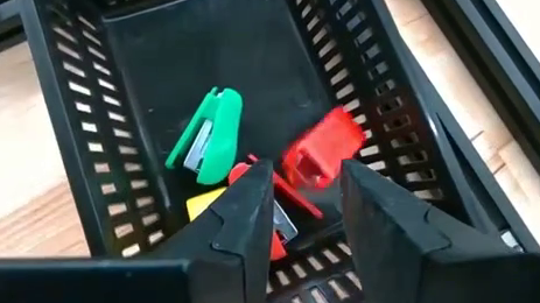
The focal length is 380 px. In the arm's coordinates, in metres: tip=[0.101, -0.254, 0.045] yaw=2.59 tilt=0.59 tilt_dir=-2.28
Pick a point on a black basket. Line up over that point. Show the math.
Black basket: pixel (106, 97)
Going straight down, the gripper lands at: (287, 179)
Offset right in the image: about -0.070 m
Offset up in the image: about 0.030 m
Image right, in the arm's axes = (cos(yaw), sin(yaw)) = (cos(2.59), sin(2.59)) = (-0.852, 0.524)
Image up, in the arm's axes = (-sin(yaw), cos(yaw)) = (-0.524, -0.852)
Move = offset right * image right + offset up * image up = -0.070 * (-0.852, 0.524) + 0.030 * (-0.524, -0.852) = (0.044, -0.062) m
New position = tip + move = (0.101, -0.254) + (0.044, -0.062) = (0.145, -0.316) m
Length of the move = sqrt(0.044^2 + (-0.062)^2) = 0.076 m
Lined up already (within 0.02 m)? 0.076 >= 0.02, so no
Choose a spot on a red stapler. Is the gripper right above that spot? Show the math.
Red stapler: pixel (323, 146)
Going straight down, the gripper lands at: (287, 179)
Offset right in the image: about 0.013 m
Offset up in the image: about 0.013 m
Image right, in the arm's axes = (cos(yaw), sin(yaw)) = (cos(2.59), sin(2.59)) = (-0.852, 0.524)
Image up, in the arm's axes = (-sin(yaw), cos(yaw)) = (-0.524, -0.852)
Move = offset right * image right + offset up * image up = 0.013 * (-0.852, 0.524) + 0.013 * (-0.524, -0.852) = (-0.018, -0.004) m
New position = tip + move = (0.101, -0.254) + (-0.018, -0.004) = (0.083, -0.258) m
Length of the move = sqrt((-0.018)^2 + (-0.004)^2) = 0.018 m
Lined up (within 0.02 m)? 0.018 < 0.02, so yes
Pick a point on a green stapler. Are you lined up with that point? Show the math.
Green stapler: pixel (211, 133)
Going straight down, the gripper lands at: (287, 179)
Offset right in the image: about -0.031 m
Offset up in the image: about 0.017 m
Image right, in the arm's axes = (cos(yaw), sin(yaw)) = (cos(2.59), sin(2.59)) = (-0.852, 0.524)
Image up, in the arm's axes = (-sin(yaw), cos(yaw)) = (-0.524, -0.852)
Move = offset right * image right + offset up * image up = -0.031 * (-0.852, 0.524) + 0.017 * (-0.524, -0.852) = (0.018, -0.031) m
New position = tip + move = (0.101, -0.254) + (0.018, -0.031) = (0.119, -0.285) m
Length of the move = sqrt(0.018^2 + (-0.031)^2) = 0.036 m
Lined up (within 0.02 m)? 0.036 >= 0.02, so no
